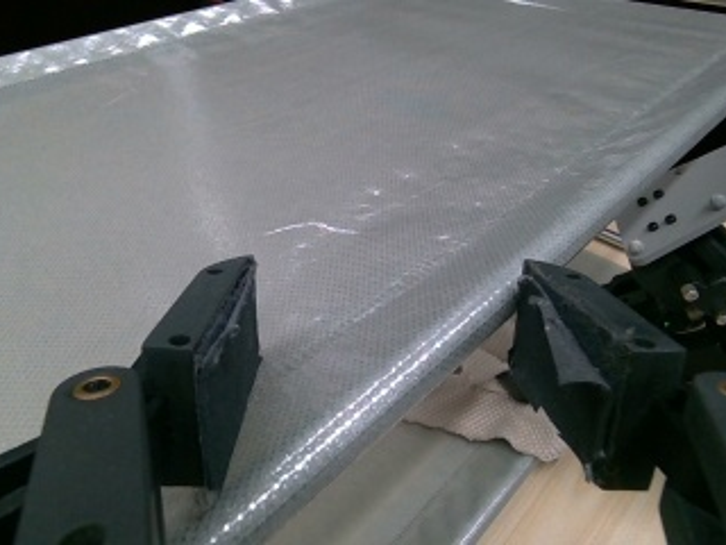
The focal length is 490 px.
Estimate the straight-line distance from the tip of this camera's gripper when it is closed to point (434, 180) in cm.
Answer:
8.6

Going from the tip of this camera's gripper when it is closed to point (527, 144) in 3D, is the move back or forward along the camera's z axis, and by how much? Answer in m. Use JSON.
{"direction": "forward", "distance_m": 0.087}

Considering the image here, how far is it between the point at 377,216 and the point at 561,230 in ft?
0.21

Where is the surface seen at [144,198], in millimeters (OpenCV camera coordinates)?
(-85, -29, 188)

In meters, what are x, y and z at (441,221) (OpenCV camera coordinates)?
(0.026, -0.017, 0.166)

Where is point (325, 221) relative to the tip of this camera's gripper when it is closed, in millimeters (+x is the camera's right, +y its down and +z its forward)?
(-19, -20, 60)

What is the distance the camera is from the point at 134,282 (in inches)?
6.02

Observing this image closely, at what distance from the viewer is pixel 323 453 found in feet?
0.27

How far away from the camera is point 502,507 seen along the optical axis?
0.26 metres

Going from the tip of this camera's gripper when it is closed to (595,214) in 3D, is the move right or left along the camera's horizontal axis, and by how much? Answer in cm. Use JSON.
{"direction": "right", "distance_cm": 5.9}

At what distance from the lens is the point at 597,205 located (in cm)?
14.4

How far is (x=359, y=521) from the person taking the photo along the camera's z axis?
0.25m

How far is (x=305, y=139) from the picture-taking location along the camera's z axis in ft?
0.71

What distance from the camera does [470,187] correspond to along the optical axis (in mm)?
180

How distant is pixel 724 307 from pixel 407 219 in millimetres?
153

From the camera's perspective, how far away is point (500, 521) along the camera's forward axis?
0.832 feet

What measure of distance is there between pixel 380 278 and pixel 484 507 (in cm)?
18.0

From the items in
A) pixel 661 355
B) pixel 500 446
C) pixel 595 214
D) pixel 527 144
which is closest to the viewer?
pixel 661 355

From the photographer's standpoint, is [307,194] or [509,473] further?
[509,473]

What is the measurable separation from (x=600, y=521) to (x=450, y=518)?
0.08 m

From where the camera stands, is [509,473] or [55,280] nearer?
[55,280]

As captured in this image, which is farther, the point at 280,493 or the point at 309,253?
the point at 309,253

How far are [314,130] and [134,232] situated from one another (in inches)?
3.59

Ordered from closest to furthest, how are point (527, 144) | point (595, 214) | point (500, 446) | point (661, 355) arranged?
point (661, 355)
point (595, 214)
point (527, 144)
point (500, 446)

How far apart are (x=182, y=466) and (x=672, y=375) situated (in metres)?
0.07

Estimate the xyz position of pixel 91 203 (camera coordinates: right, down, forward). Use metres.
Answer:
(-0.105, -0.027, 0.187)

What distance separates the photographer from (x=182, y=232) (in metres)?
0.17
